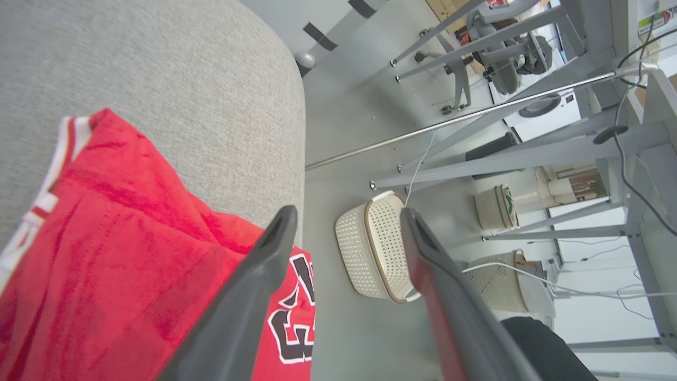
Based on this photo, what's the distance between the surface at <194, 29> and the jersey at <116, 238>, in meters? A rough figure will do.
0.19

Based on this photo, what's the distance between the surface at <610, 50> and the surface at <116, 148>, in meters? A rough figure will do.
1.01

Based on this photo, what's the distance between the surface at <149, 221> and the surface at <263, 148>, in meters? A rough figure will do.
0.13

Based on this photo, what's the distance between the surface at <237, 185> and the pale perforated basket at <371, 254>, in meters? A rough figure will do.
0.63

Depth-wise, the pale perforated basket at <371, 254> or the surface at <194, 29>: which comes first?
surface at <194, 29>

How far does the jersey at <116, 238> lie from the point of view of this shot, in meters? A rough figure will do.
0.13

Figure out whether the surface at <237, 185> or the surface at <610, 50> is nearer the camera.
surface at <237, 185>

